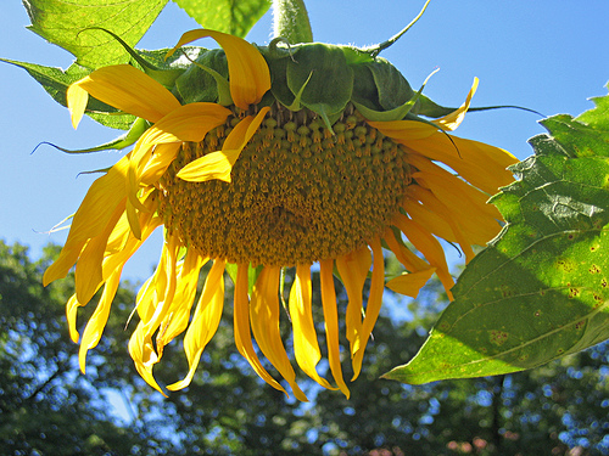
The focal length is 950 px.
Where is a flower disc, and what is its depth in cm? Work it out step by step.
Position in the image: (289, 191)
Edge pixels: (165, 215), (408, 169)
Size in pixels = √((408 - 165)² + (215 - 169)²) = 247 px
Physical size ≈ 14.5 cm
Depth = focal length · physical size / size in pixels = 950 · 14.5 / 247 = 55.8 cm
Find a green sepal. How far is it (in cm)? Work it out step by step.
Position in the image: (115, 142)
Edge pixels: (42, 142), (147, 128)
Size in pixels = √((147 - 42)² + (142 - 128)²) = 106 px
Physical size ≈ 6.0 cm
Depth = focal length · physical size / size in pixels = 950 · 6.0 / 106 = 53.8 cm
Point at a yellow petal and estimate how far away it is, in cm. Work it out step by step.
Position in the image: (372, 304)
Edge pixels: (353, 380), (379, 240)
Size in pixels = √((379 - 353)² + (380 - 240)²) = 142 px
Physical size ≈ 8.9 cm
Depth = focal length · physical size / size in pixels = 950 · 8.9 / 142 = 59.5 cm
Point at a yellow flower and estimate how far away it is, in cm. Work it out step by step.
Position in the image: (271, 217)
Edge pixels: (70, 231), (512, 176)
Size in pixels = √((512 - 70)² + (231 - 176)²) = 445 px
Physical size ≈ 26.1 cm
Depth = focal length · physical size / size in pixels = 950 · 26.1 / 445 = 55.7 cm
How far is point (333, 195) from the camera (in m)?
0.548
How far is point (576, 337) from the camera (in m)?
0.361
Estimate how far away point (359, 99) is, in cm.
51.9
